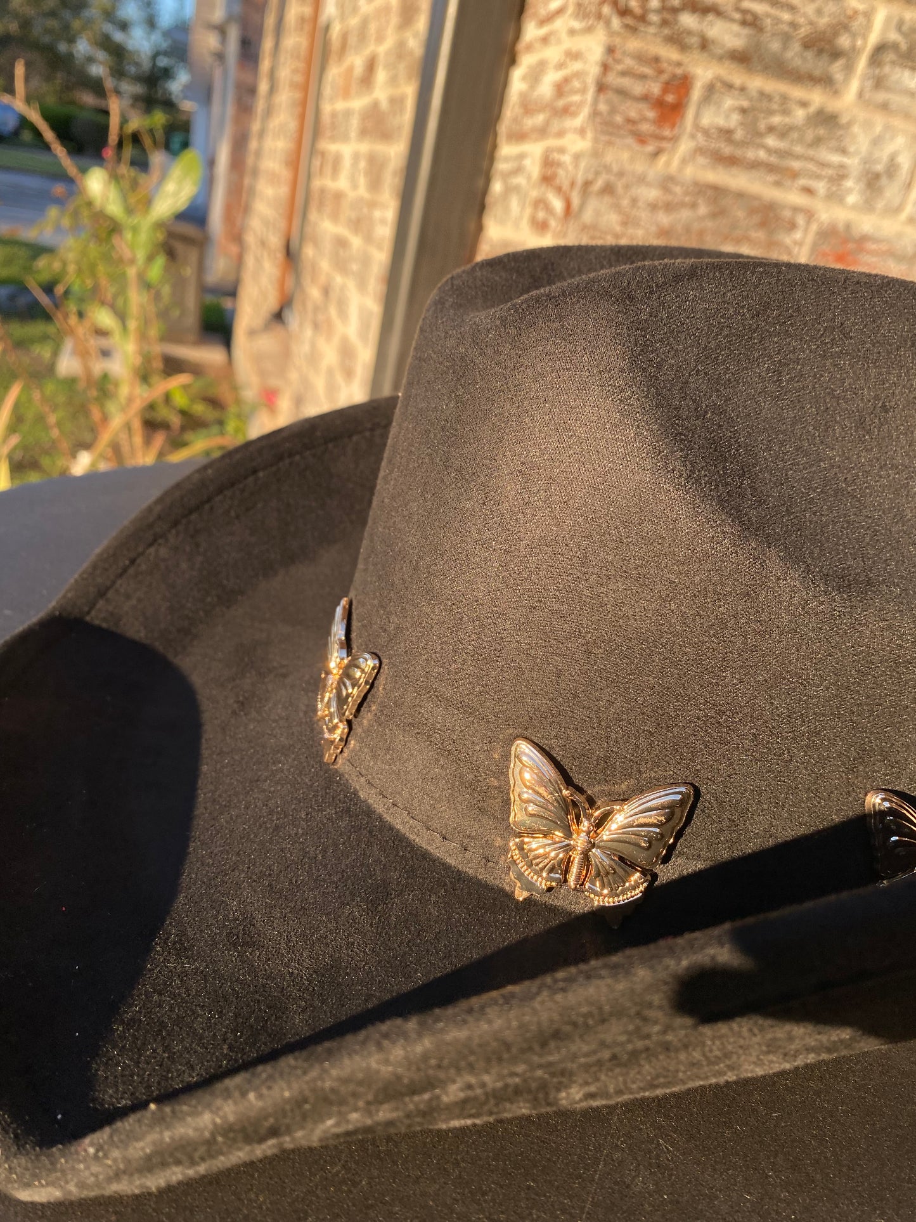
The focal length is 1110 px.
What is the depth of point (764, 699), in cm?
22.5
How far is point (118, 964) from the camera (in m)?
0.237
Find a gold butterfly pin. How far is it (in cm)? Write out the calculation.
Position in the image: (585, 834)
Endpoints: (509, 817), (665, 848)
Span in pixels = √((665 - 509)² + (848 - 817)²) = 159 px
Actual span ≈ 3.4 cm
Distance from the camera = focal length × actual span / span in pixels = 1110 × 3.4 / 159 = 23.7 cm
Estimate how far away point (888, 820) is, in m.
0.228
